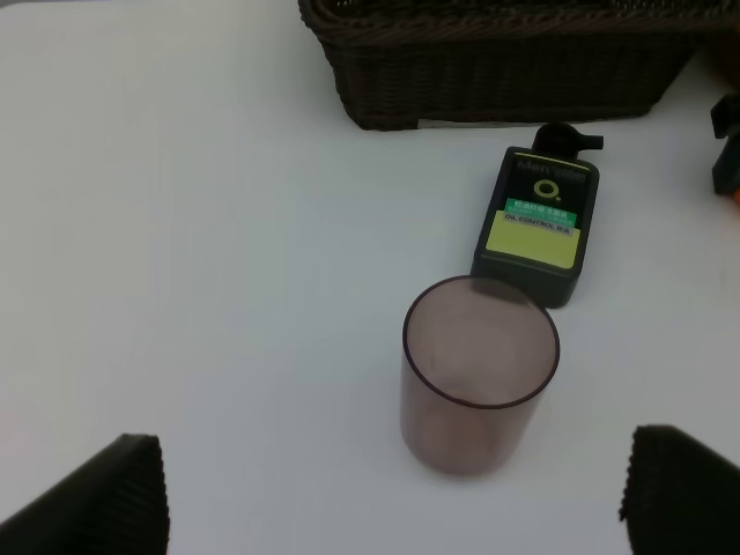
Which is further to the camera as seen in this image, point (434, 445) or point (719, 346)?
point (719, 346)

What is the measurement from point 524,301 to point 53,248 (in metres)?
0.31

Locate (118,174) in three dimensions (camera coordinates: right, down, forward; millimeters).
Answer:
(-184, -78, 504)

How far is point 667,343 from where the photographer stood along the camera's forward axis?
16.93 inches

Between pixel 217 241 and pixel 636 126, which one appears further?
pixel 636 126

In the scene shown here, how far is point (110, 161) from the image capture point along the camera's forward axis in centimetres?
51.1

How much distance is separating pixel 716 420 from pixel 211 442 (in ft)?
0.93

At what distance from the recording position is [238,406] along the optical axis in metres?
0.40

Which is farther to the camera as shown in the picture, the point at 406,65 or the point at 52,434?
the point at 406,65

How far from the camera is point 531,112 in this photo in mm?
532

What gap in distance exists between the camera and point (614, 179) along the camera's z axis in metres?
0.51

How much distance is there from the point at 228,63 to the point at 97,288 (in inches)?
9.21

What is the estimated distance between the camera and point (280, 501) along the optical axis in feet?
1.21

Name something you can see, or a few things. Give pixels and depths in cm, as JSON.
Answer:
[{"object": "purplish cup", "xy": [476, 387], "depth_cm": 39.0}]

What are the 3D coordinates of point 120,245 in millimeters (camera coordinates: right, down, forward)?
(-169, -25, 466)

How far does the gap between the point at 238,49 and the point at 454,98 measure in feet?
0.65

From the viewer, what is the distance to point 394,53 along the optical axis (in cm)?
46.7

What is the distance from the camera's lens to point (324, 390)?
1.337ft
